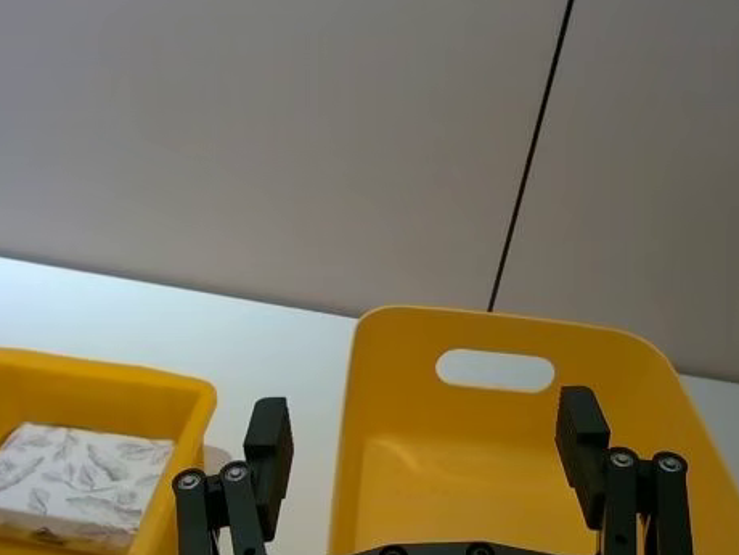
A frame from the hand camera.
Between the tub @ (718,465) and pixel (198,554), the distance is 27.3 centimetres.
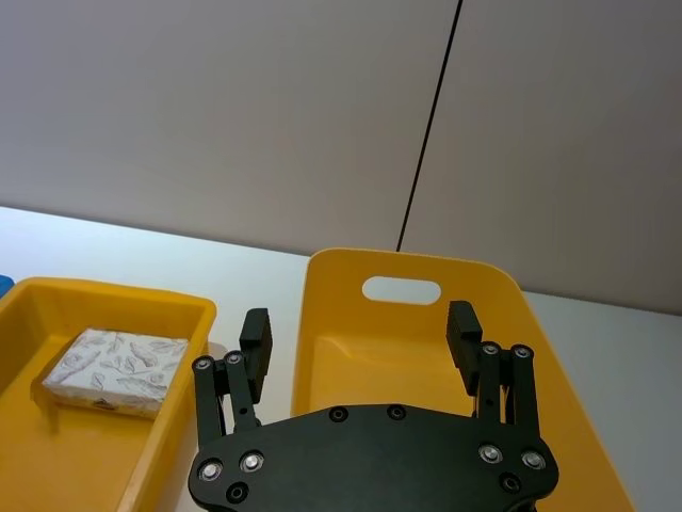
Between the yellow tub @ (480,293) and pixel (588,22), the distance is 25.0 centimetres.
